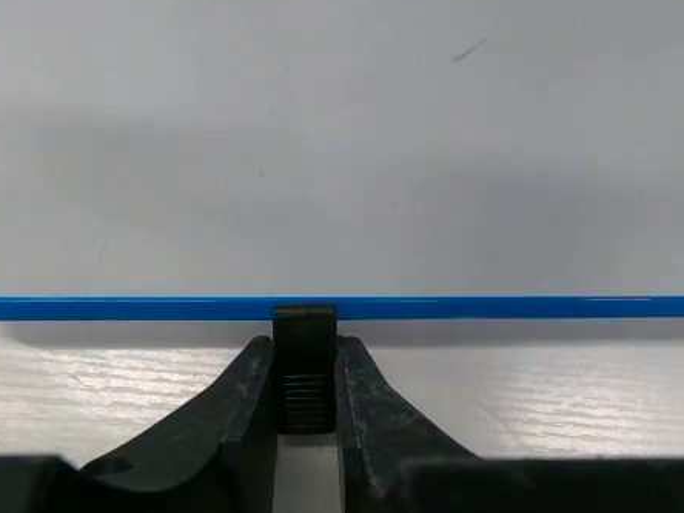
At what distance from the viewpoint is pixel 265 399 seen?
0.325ft

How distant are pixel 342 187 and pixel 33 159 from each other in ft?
0.209

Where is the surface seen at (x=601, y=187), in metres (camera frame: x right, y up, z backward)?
(0.055, 0.015, -0.130)

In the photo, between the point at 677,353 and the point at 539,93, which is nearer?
the point at 539,93

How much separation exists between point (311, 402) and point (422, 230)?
0.046 meters

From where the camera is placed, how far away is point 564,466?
32mm

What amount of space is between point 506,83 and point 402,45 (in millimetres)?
22

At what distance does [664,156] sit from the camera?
0.127 m

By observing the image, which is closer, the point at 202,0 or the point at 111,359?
the point at 202,0

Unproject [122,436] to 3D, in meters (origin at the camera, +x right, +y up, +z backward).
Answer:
(-0.053, -0.044, -0.142)

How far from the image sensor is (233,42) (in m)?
0.112

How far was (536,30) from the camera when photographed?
4.45 inches

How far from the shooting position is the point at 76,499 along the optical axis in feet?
0.103

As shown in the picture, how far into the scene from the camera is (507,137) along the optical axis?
0.404 feet

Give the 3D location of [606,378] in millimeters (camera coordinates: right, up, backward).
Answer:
(70, -32, -159)

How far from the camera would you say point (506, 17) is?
0.112 meters

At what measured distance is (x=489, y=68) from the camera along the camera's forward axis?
116 mm

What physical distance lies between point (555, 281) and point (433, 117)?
51mm

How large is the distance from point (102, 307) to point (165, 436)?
6.8 cm

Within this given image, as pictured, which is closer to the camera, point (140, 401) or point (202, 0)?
point (202, 0)

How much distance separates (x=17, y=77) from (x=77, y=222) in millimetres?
31
